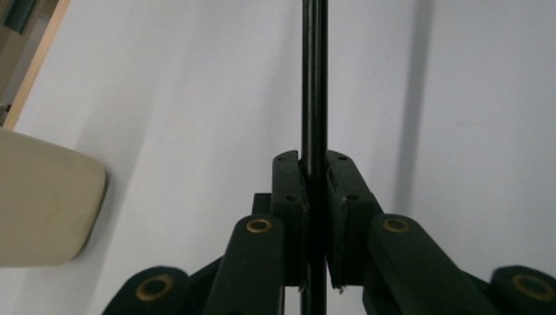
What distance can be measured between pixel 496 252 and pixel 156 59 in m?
0.260

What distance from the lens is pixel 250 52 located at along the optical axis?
0.688 ft

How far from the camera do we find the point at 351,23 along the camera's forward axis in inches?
7.04

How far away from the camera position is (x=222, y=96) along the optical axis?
20.9 cm

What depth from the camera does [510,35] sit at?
0.137 metres

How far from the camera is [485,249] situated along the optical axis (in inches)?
4.67

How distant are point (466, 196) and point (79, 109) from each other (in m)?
0.317

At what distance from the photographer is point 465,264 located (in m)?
0.120

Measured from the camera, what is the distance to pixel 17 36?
116.0 cm

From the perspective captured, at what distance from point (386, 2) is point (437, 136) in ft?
0.280

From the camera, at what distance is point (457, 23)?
0.492 ft

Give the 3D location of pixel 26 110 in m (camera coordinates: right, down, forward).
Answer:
(-0.278, -0.051, 0.338)

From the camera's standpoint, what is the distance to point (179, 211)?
196mm

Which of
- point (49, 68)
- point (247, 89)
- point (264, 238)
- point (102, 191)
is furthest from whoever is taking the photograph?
point (49, 68)

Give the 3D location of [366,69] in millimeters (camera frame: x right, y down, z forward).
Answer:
(47, -47, 166)

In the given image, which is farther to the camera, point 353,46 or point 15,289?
point 15,289

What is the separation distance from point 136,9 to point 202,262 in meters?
0.254

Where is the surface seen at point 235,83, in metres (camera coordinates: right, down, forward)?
(-0.028, -0.049, 0.207)

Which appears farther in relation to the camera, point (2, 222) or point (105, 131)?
point (105, 131)

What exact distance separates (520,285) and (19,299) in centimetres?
32.9

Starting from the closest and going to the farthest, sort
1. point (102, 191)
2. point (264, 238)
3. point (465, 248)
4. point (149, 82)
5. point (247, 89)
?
point (264, 238), point (465, 248), point (247, 89), point (102, 191), point (149, 82)

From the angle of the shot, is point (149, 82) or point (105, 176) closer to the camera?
point (105, 176)
